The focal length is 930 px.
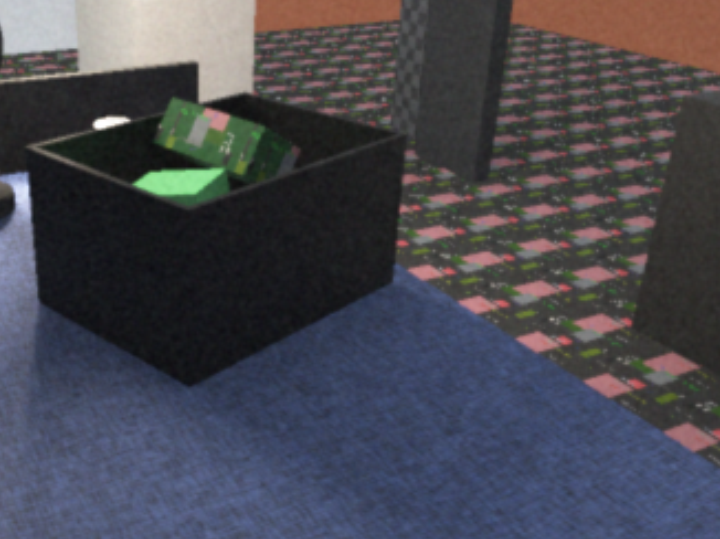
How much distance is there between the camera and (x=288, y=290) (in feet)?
3.772

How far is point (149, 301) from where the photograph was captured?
105.3 cm

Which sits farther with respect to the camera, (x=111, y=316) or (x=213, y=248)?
(x=111, y=316)

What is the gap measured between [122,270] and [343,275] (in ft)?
1.012

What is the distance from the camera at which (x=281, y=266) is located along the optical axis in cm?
112.3

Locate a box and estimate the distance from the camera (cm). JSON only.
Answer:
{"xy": [224, 142], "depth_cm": 118.9}

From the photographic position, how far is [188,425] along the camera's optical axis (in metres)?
0.987

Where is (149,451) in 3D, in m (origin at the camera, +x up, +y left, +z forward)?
(-0.189, 0.217, 0.938)

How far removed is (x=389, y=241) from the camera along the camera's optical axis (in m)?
1.307

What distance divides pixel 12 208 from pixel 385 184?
64.6cm

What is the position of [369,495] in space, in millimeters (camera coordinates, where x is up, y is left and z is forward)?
(-220, -9, 909)

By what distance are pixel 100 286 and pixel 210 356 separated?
0.170 meters

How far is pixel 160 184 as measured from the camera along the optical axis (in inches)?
44.60

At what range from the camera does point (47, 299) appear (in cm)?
119.4

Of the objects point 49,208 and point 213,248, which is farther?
point 49,208

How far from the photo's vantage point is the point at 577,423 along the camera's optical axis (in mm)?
1058

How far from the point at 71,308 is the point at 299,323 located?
11.62 inches
